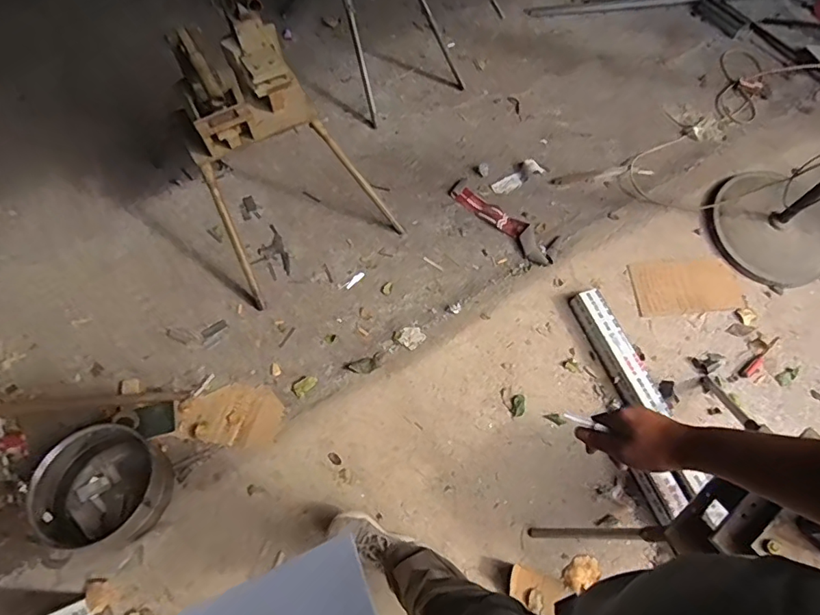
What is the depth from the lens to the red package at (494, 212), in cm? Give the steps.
Edges: (453, 191), (523, 232)
True size parallel to the image plane: about 28.0 cm
Apparent size = sqrt((523 - 453)^2 + (232 - 191)^2) = 81 px
Focal length: about 510 px
Distance = focal length * true size / apparent size = 510 * 28.0 / 81 = 176.3 cm
